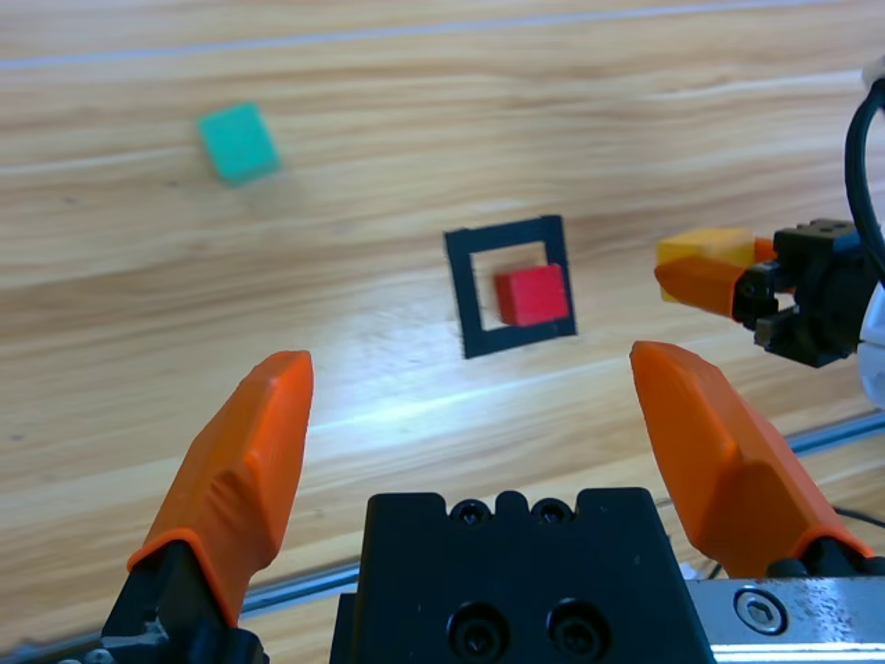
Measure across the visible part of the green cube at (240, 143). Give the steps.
Physical size ≈ 4.1 cm
Opposite edges: (209, 156), (268, 133)
Apparent size = √((268 − 209)² + (156 − 133)²) = 63 px
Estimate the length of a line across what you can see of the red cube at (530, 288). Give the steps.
Physical size ≈ 4.3 cm
Opposite edges: (526, 268), (537, 324)
Apparent size = √((537 − 526)² + (324 − 268)²) = 57 px
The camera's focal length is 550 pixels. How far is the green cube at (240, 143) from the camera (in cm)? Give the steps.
Depth = focal length × physical size / apparent size = 550 × 4.1 / 63 = 35.8 cm
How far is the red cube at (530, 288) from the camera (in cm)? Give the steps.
Depth = focal length × physical size / apparent size = 550 × 4.3 / 57 = 41.5 cm
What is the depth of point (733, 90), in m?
0.475
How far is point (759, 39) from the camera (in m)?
0.476
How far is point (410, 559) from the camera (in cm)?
7.4
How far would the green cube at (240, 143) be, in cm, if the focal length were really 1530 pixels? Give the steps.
Depth = focal length × physical size / apparent size = 1530 × 4.1 / 63 = 99.6 cm
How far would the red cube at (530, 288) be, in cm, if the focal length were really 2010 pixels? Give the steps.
Depth = focal length × physical size / apparent size = 2010 × 4.3 / 57 = 151.6 cm
